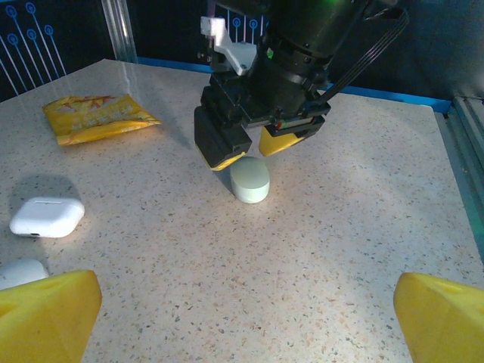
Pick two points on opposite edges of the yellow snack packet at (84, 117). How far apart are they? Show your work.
Physical size: about 12.7 cm
Opposite edges: (50, 124), (140, 106)
Size in pixels = sqrt((140 - 50)^2 + (124 - 106)^2) = 92 px
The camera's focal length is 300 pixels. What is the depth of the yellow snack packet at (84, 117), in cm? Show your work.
Distance from the camera = focal length * physical size / size in pixels = 300 * 12.7 / 92 = 41.4 cm
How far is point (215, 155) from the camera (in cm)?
26.9
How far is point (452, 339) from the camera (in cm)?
6.6
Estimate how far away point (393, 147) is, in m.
0.402
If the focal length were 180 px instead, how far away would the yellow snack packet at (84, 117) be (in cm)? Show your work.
Distance from the camera = focal length * physical size / size in pixels = 180 * 12.7 / 92 = 24.8 cm
